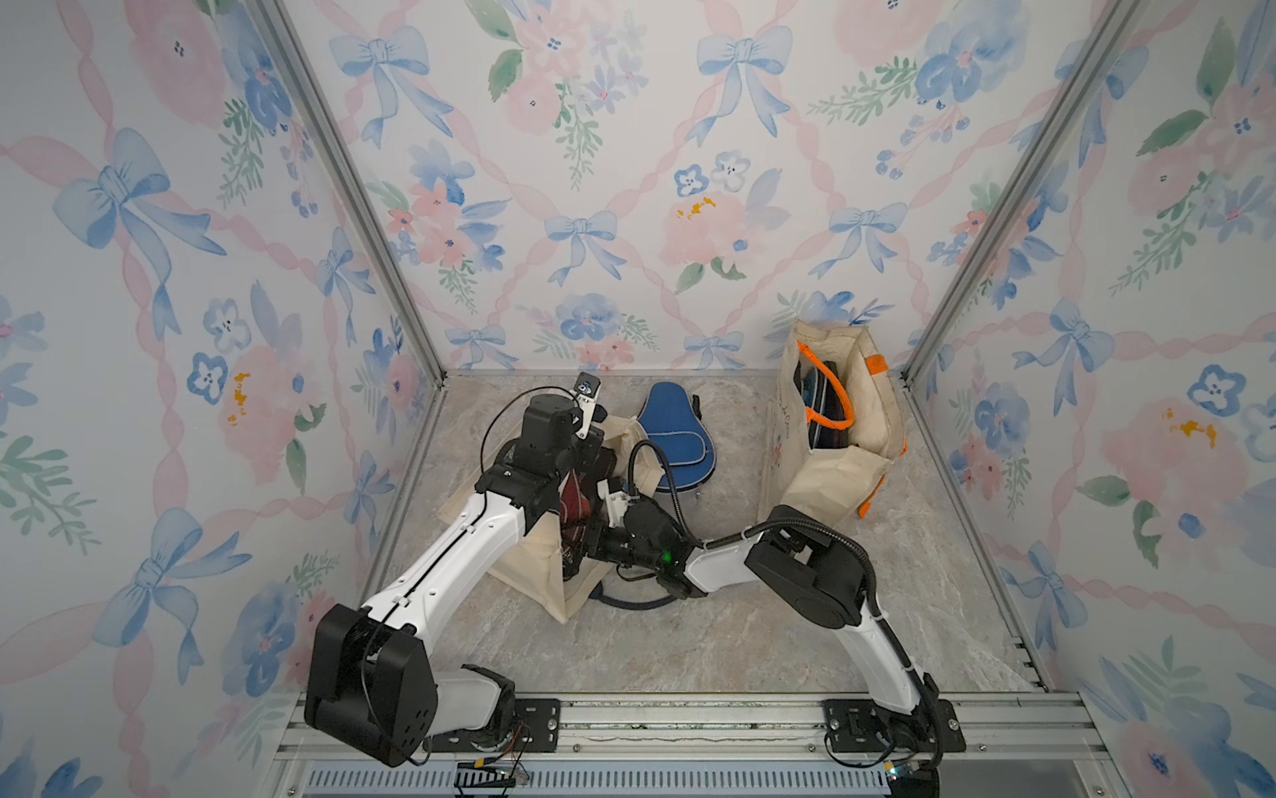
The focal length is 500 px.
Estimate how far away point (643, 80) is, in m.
0.790
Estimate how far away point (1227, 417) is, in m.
0.579
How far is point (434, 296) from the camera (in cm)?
109.2
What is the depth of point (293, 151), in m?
0.768
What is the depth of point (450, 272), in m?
1.047
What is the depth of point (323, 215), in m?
0.841
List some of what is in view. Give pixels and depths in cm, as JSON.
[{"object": "aluminium front rail frame", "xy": [586, 731], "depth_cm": 76.5}, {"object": "dark items in orange bag", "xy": [820, 396], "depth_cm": 93.2}]
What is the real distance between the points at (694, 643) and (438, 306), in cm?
88.3
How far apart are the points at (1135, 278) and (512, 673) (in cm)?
109.7
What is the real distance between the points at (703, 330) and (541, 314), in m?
0.378
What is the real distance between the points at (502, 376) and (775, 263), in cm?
68.8
